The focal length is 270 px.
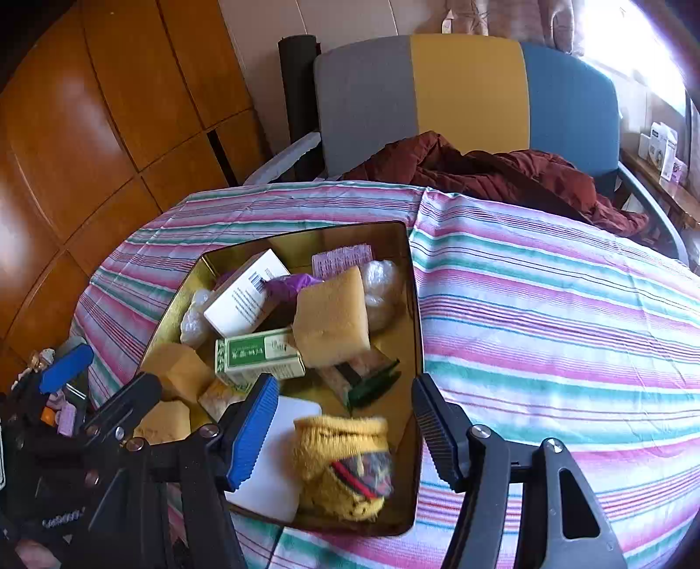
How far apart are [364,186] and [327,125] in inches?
24.25

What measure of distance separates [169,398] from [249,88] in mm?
1499

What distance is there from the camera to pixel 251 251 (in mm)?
320

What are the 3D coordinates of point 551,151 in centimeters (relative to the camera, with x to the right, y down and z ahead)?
(66.1, -48.9, 55.5)

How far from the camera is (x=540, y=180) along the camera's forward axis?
371 mm

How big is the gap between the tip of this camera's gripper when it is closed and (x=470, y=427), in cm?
6.8

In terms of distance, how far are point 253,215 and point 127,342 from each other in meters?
0.329

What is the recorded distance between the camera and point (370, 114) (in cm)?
75.8

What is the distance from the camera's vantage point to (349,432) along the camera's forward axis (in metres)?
0.148

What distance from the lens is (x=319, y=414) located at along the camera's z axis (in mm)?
188

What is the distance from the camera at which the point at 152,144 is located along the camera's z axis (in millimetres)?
686

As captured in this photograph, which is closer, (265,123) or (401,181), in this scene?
(401,181)

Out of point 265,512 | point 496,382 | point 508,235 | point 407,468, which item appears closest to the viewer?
point 265,512

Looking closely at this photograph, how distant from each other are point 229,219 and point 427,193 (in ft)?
1.251

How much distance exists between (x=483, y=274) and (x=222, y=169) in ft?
4.026

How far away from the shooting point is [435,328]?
240mm

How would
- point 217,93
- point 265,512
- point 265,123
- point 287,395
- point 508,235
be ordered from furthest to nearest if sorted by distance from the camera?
point 265,123 → point 217,93 → point 508,235 → point 287,395 → point 265,512

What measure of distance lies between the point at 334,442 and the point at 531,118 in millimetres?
958

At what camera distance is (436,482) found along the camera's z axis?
154 mm

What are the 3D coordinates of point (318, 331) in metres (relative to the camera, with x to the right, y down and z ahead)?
(-0.018, 0.019, 0.193)

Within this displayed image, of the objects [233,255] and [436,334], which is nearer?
[436,334]

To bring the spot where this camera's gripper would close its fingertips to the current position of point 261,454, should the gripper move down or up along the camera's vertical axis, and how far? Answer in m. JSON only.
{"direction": "down", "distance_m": 0.071}

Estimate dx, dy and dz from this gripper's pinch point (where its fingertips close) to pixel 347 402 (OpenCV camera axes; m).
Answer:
(0.001, 0.039, 0.070)

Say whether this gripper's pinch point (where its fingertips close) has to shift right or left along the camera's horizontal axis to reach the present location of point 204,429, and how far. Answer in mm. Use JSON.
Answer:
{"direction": "left", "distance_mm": 46}

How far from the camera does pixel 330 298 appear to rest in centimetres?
20.8

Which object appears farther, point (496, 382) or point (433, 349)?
point (433, 349)

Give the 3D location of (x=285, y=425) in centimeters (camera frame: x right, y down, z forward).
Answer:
(-4.3, 8.8, 18.1)
